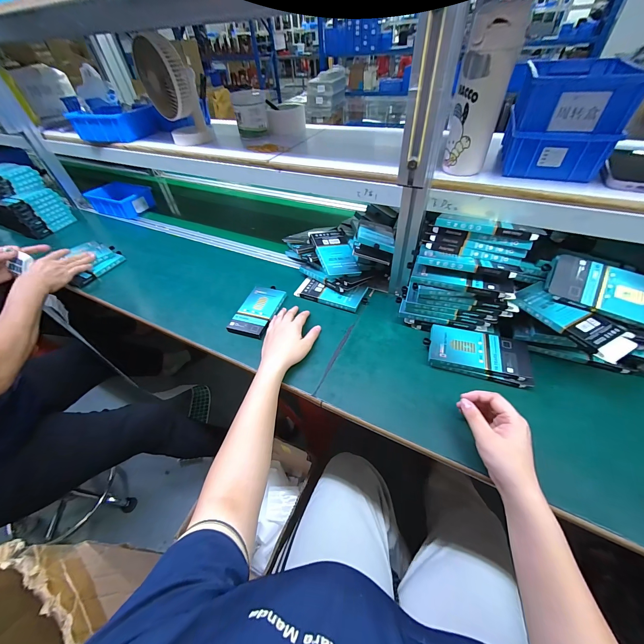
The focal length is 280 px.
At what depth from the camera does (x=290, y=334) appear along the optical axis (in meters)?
0.507

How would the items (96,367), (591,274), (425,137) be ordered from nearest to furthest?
1. (425,137)
2. (591,274)
3. (96,367)

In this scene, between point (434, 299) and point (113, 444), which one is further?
point (113, 444)

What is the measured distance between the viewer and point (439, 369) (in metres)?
0.479

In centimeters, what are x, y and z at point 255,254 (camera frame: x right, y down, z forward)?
(-18.0, -18.4, 75.7)

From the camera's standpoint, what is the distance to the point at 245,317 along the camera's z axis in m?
0.581

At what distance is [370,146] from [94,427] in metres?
1.092

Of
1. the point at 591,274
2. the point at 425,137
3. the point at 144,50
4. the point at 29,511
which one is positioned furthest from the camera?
the point at 29,511

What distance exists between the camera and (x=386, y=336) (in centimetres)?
53.9

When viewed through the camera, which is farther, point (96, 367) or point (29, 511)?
point (96, 367)

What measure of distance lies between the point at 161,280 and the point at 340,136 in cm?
61.8

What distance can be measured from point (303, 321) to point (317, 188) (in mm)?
432

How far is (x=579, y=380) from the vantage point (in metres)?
0.458

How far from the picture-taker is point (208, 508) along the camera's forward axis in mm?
343

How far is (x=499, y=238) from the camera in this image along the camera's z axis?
43.2 centimetres

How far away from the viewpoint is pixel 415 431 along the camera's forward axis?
44.2cm

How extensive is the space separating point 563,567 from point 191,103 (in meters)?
1.028

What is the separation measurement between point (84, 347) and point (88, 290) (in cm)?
27.4

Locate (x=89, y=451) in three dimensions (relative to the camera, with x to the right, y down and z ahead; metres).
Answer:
(-0.613, 0.341, 0.733)

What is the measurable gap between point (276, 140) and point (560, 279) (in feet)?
2.307

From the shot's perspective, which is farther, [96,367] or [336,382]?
[96,367]

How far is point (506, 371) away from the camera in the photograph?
0.443 metres

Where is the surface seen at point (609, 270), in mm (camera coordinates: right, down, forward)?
(450, -81, 435)
